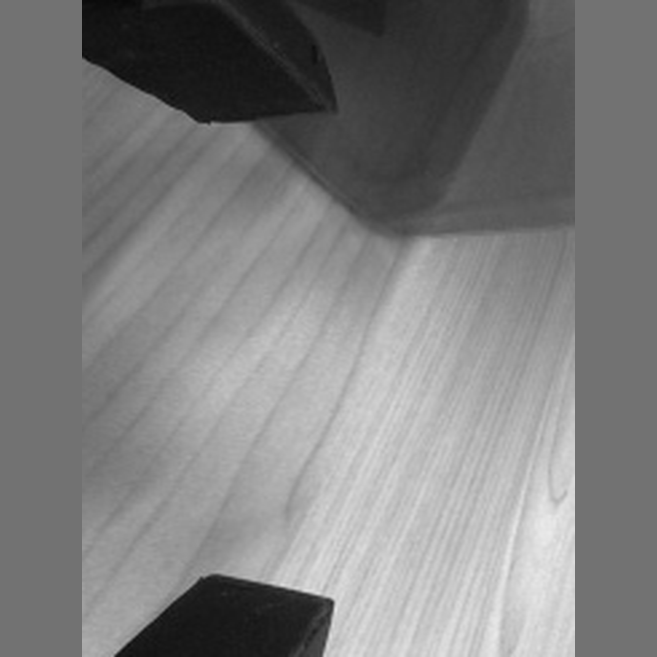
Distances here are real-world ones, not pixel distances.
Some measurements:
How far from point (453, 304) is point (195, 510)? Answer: ~9.3 centimeters
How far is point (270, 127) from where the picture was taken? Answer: ~13.8 centimeters
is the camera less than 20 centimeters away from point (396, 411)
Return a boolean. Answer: true
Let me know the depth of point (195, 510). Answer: ~12.7 centimeters
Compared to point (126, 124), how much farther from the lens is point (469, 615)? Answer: ~5.4 centimeters
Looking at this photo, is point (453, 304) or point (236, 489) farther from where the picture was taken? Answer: point (453, 304)
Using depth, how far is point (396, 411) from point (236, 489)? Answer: ~5.0 centimeters
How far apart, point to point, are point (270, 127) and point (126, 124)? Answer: ~3.4 centimeters
